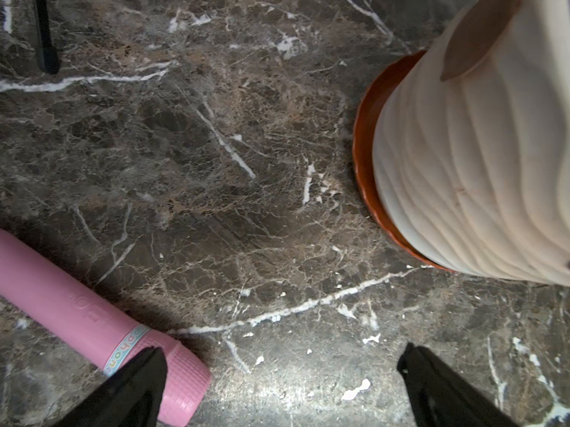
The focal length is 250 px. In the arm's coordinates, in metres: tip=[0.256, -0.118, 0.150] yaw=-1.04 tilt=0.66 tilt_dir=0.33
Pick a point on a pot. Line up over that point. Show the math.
Pot: at (493, 173)
Spot straight below the gripper: (261, 302)
Gap right in the image ≈ 0.104 m
Gap up in the image ≈ 0.073 m
Image right, in the arm's axes = (cos(yaw), sin(yaw)) = (cos(-1.04), sin(-1.04)) = (0.506, -0.862)
Image up, in the arm's axes = (-sin(yaw), cos(yaw)) = (0.862, 0.506)
Move = gap right * image right + gap up * image up = 0.104 * (0.506, -0.862) + 0.073 * (0.862, 0.506) = (0.116, -0.053) m
Target = tip + move = (0.256, -0.118) + (0.116, -0.053) = (0.372, -0.171) m
Length of the move = sqrt(0.116^2 + (-0.053)^2) = 0.128 m
Already lined up (within 0.02 m)? 0.128 >= 0.02, so no
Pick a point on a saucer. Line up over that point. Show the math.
Saucer: at (363, 155)
Spot straight below the gripper: (261, 302)
Gap right in the image ≈ 0.096 m
Gap up in the image ≈ 0.129 m
Image right, in the arm's axes = (cos(yaw), sin(yaw)) = (cos(-1.04), sin(-1.04)) = (0.506, -0.862)
Image up, in the arm's axes = (-sin(yaw), cos(yaw)) = (0.862, 0.506)
Move = gap right * image right + gap up * image up = 0.096 * (0.506, -0.862) + 0.129 * (0.862, 0.506) = (0.160, -0.017) m
Target = tip + move = (0.256, -0.118) + (0.160, -0.017) = (0.416, -0.135) m
Length of the move = sqrt(0.160^2 + (-0.017)^2) = 0.161 m
Already lined up (within 0.02 m)? 0.161 >= 0.02, so no
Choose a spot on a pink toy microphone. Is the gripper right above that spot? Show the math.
Pink toy microphone: at (67, 305)
Spot straight below the gripper: (261, 302)
Gap right in the image ≈ -0.140 m
Gap up in the image ≈ 0.006 m
Image right, in the arm's axes = (cos(yaw), sin(yaw)) = (cos(-1.04), sin(-1.04)) = (0.506, -0.862)
Image up, in the arm's axes = (-sin(yaw), cos(yaw)) = (0.862, 0.506)
Move = gap right * image right + gap up * image up = -0.140 * (0.506, -0.862) + 0.006 * (0.862, 0.506) = (-0.066, 0.124) m
Target = tip + move = (0.256, -0.118) + (-0.066, 0.124) = (0.190, 0.006) m
Length of the move = sqrt((-0.066)^2 + 0.124^2) = 0.140 m
Lined up (within 0.02 m)? 0.140 >= 0.02, so no
